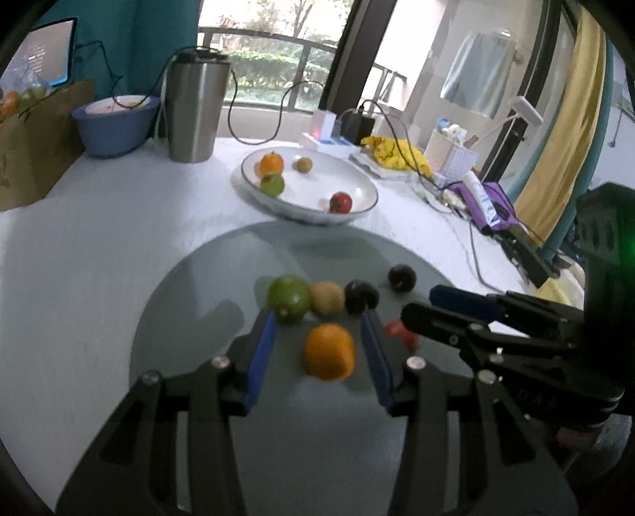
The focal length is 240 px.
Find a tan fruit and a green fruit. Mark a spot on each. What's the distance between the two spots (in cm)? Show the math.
Tan fruit: at (326, 298), depth ≈ 17.0 cm
Green fruit: at (289, 297), depth ≈ 15.5 cm
Difference in the image plane ≈ 2.5 cm
Depth difference = 17.0 − 15.5 = 1.5 cm
Distance = √(difference in the image plane² + depth difference²) = √(2.5² + 1.5²) = 2.9 cm
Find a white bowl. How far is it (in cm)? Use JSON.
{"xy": [357, 187], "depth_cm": 33.4}
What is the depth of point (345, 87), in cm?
44.6
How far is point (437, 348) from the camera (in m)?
0.183
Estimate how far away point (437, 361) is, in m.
0.173
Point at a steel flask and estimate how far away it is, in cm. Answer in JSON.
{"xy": [195, 107], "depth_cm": 24.4}
